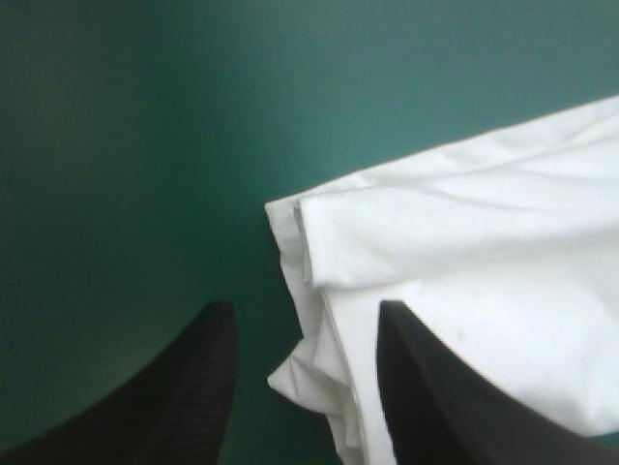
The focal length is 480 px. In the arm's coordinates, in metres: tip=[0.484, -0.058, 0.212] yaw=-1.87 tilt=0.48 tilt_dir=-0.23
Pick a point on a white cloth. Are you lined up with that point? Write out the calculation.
White cloth: pixel (488, 230)
Where the gripper would land: (317, 302)
Offset right in the picture ≈ 0.079 m
Offset up in the picture ≈ 0.031 m
Picture right, in the arm's axes = (cos(yaw), sin(yaw)) = (cos(-1.87), sin(-1.87)) = (-0.295, -0.956)
Picture up, in the arm's axes = (-sin(yaw), cos(yaw)) = (0.956, -0.295)
Move = offset right × picture right + offset up × picture up = 0.079 × (-0.295, -0.956) + 0.031 × (0.956, -0.295) = (0.006, -0.085) m
Target = tip + move = (0.484, -0.058) + (0.006, -0.085) = (0.490, -0.143) m
Distance to move = √(0.006² + (-0.085)²) = 0.085 m
Lined up (within 0.02 m)? 0.085 ≥ 0.02, so no
